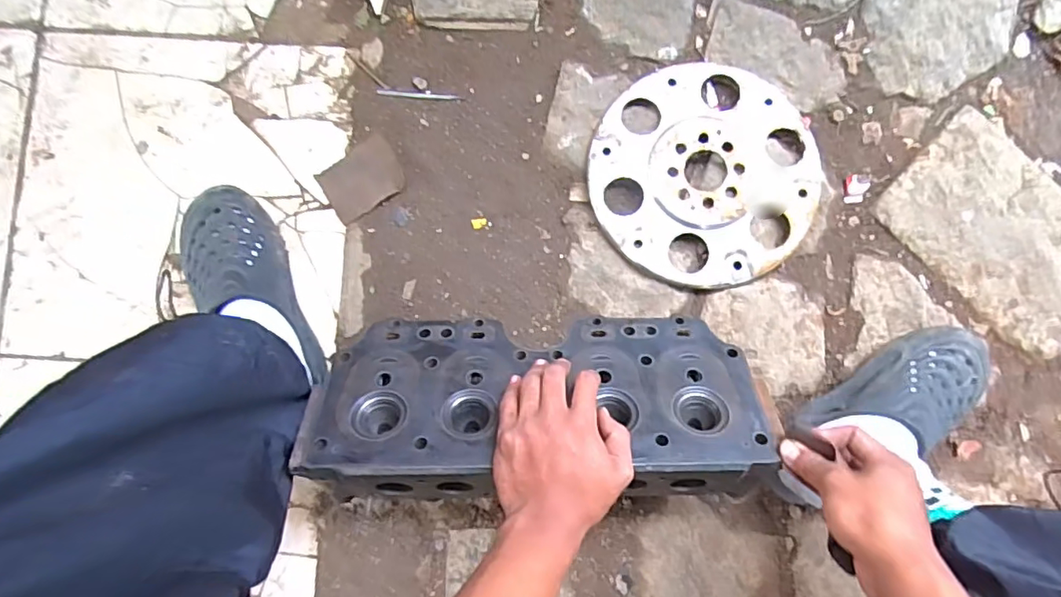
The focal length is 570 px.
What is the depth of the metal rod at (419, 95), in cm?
70.1
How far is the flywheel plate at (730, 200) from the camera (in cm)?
66.9
